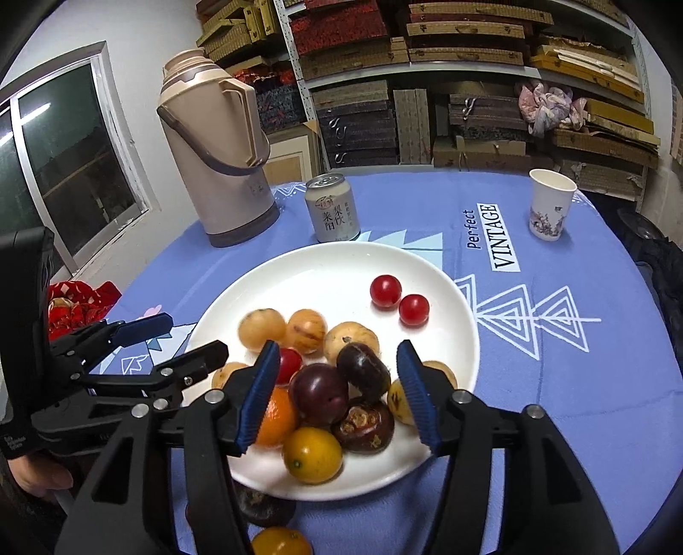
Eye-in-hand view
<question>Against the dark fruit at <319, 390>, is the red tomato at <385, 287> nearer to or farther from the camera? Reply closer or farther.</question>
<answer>farther</answer>
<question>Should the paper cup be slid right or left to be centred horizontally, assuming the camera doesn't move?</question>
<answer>left</answer>
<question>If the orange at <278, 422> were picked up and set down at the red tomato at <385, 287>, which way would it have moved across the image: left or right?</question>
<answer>right</answer>
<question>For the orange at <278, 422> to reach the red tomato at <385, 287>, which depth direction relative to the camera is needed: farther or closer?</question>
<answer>farther</answer>
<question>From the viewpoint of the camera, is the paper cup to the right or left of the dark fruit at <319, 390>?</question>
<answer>right</answer>
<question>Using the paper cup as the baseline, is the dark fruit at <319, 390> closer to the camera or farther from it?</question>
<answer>closer</answer>
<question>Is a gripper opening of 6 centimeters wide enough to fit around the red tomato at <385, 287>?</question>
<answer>yes</answer>
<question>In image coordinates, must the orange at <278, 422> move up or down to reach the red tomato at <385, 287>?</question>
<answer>up</answer>
